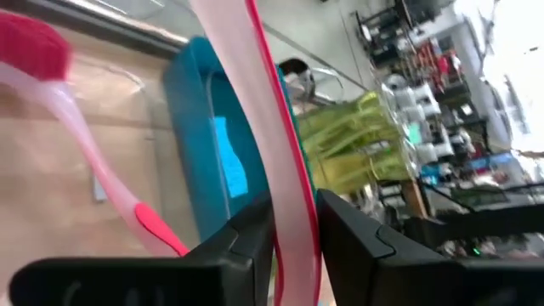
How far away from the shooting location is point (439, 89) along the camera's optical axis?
462.9 centimetres

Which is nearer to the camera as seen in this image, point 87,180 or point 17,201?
point 17,201

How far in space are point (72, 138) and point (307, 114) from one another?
323mm

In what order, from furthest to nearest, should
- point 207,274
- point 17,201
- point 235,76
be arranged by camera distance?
point 17,201 → point 235,76 → point 207,274

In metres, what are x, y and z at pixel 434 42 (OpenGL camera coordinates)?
(2.745, 1.932, -4.648)

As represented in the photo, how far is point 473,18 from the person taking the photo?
426.8 centimetres

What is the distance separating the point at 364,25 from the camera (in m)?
5.391

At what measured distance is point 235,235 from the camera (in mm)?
67

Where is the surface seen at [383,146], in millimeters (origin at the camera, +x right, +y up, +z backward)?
(171, 14, -428)

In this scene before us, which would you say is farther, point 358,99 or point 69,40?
point 358,99

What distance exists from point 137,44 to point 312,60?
2.994m

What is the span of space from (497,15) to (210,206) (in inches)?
216.15

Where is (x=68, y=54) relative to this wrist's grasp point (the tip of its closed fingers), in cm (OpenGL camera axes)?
(-15.7, 9.1, -8.5)

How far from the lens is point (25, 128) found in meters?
0.211

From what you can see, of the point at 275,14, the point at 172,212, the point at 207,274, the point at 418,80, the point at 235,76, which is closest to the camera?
the point at 207,274

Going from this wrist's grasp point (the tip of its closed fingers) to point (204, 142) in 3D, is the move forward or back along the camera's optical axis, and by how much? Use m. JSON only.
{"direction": "forward", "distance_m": 0.177}

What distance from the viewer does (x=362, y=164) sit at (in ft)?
1.461

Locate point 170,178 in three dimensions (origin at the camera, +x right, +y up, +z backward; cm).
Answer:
(-11.4, -2.6, -30.2)

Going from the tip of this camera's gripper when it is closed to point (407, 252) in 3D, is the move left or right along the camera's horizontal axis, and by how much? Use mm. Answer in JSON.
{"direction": "right", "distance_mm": 19}

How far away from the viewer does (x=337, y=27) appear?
4.303 metres

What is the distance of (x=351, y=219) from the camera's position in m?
0.077

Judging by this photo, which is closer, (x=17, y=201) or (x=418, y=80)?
(x=17, y=201)

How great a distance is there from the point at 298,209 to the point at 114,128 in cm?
24.9

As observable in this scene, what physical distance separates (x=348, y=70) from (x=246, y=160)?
13.329ft

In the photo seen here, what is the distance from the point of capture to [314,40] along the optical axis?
3.306m

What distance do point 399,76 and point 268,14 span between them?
3.468 meters

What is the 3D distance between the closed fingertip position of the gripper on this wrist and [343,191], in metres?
0.375
